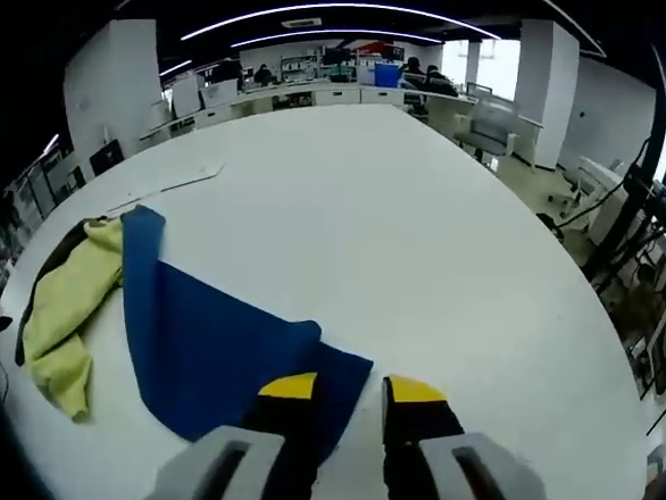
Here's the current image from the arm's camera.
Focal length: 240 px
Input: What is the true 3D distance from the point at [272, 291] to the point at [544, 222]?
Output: About 163.3 centimeters
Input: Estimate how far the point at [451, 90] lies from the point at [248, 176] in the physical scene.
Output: About 251.2 centimeters
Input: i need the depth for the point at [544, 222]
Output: About 105.0 centimeters
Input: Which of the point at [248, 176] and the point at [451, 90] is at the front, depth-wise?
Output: The point at [248, 176]
